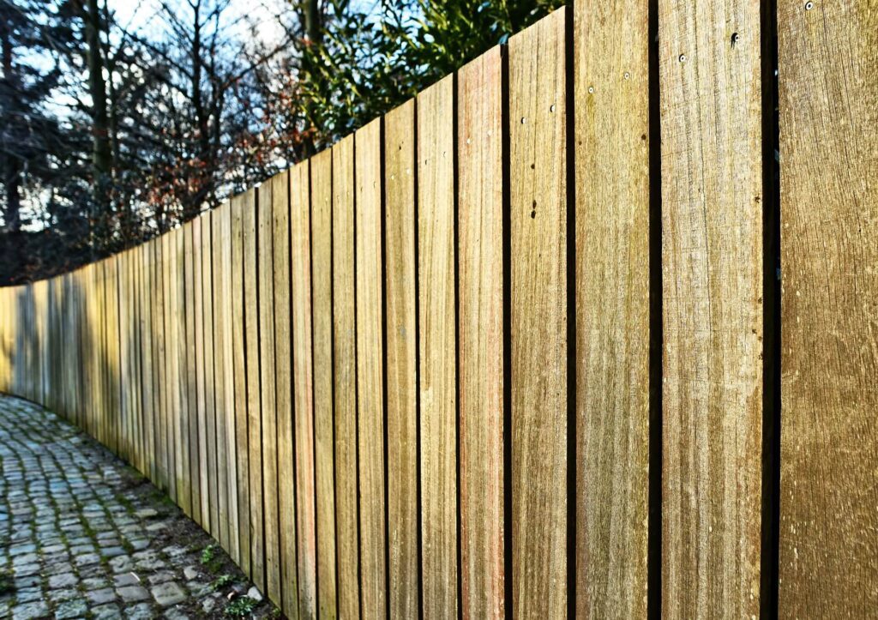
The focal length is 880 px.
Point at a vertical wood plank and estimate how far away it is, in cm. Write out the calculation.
Position in the image: (540, 322)
Edge pixels: (540, 24), (540, 616)
Span in the image = 616 − 24 = 592 px
Physical span ≈ 122.0 cm
Depth = focal length × physical span ÷ span in the image = 880 × 122.0 ÷ 592 = 181.4 cm
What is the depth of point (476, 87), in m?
1.988
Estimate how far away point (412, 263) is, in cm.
224.3
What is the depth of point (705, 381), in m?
1.502
